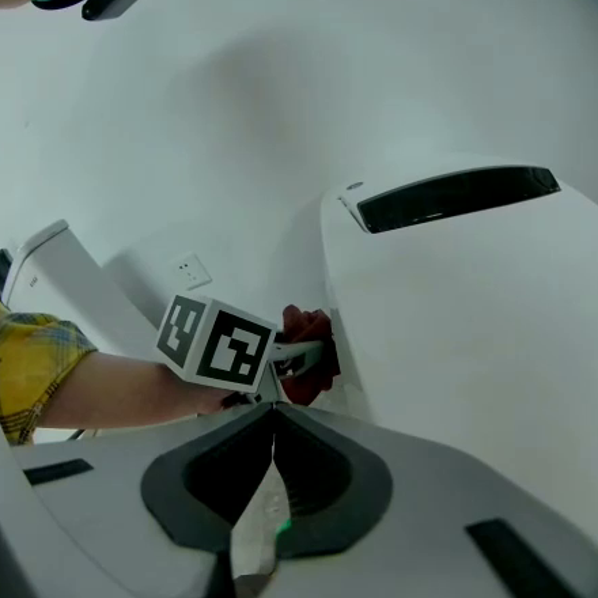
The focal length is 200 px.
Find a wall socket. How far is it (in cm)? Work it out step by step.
Location: (189, 273)
Opposite edges: (183, 255), (196, 287)
Size in pixels = √((196 − 183)² + (287 − 255)²) = 35 px
Actual size ≈ 8.6 cm
Distance = focal length × actual size ÷ size in pixels = 200 × 8.6 ÷ 35 = 49.1 cm
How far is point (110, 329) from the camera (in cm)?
36.3
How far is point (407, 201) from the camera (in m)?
0.165
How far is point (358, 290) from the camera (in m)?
0.145
